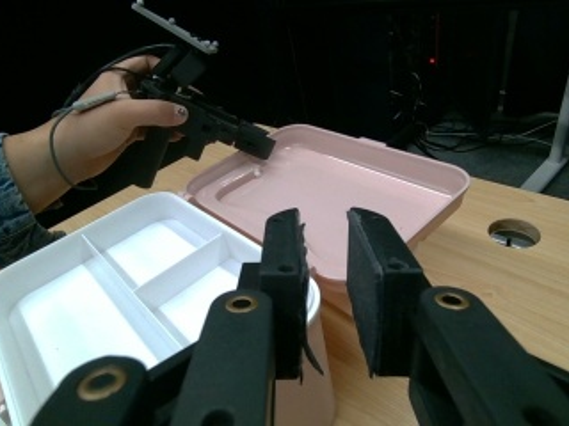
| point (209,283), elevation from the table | 10.4 cm |
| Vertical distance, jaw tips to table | 22.0 cm |
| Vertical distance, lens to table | 28.9 cm |
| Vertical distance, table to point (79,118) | 20.6 cm |
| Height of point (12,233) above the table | 14.0 cm |
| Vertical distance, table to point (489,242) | 0.0 cm |
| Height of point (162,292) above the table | 11.2 cm |
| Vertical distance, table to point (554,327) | 0.0 cm |
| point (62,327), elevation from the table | 10.3 cm |
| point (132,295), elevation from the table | 12.4 cm |
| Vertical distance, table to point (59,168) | 17.3 cm |
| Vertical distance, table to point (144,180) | 11.4 cm |
